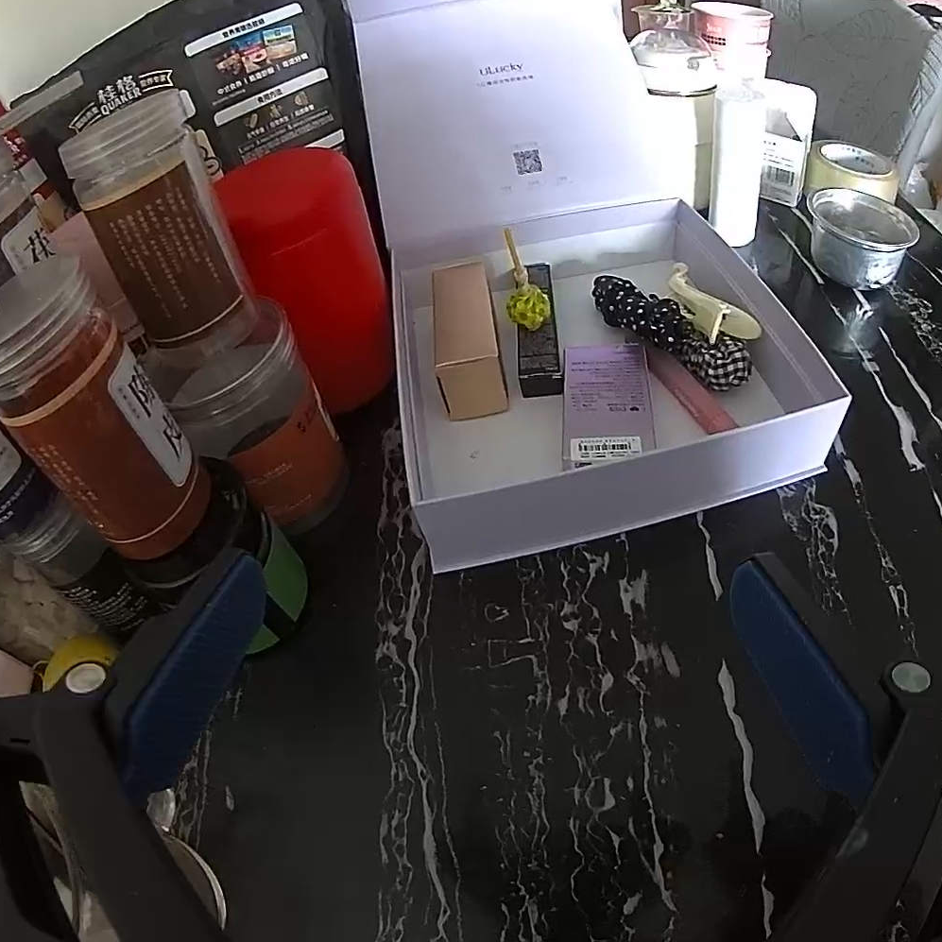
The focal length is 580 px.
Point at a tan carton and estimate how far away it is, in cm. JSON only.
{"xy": [465, 344], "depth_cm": 32.7}
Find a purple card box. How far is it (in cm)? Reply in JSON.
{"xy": [605, 401], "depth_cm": 32.2}
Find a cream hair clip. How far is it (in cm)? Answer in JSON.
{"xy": [713, 311], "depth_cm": 32.4}
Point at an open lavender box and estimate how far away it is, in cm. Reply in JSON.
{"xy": [628, 505], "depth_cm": 26.9}
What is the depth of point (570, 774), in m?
0.201
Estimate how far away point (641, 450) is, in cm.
29.5
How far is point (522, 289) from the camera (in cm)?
35.0
